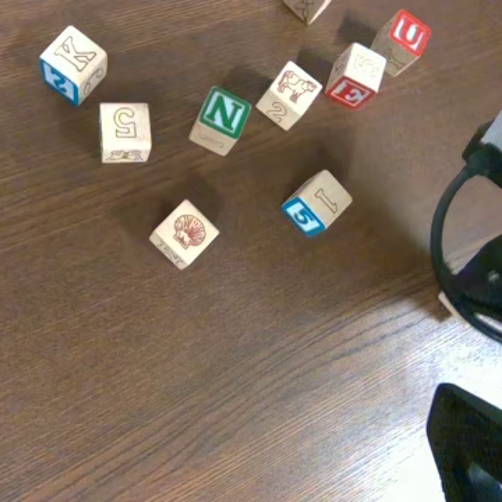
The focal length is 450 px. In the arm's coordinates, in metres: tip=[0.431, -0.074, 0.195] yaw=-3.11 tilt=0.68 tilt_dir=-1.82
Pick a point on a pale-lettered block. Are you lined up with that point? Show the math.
Pale-lettered block: at (74, 56)
Going straight down, the gripper lands at: (139, 362)
Offset right in the image: about -0.050 m
Offset up in the image: about 0.189 m
Image right, in the arm's axes = (cos(yaw), sin(yaw)) = (cos(-3.11), sin(-3.11)) = (-1.000, -0.032)
Image up, in the arm's axes = (-sin(yaw), cos(yaw)) = (0.032, -1.000)
Move = offset right * image right + offset up * image up = -0.050 * (-1.000, -0.032) + 0.189 * (0.032, -1.000) = (0.056, -0.187) m
Target = tip + move = (0.431, -0.074) + (0.056, -0.187) = (0.487, -0.261) m
Distance to move = sqrt(0.056^2 + (-0.187)^2) = 0.195 m
Lined up (within 0.02 m)? 0.195 >= 0.02, so no
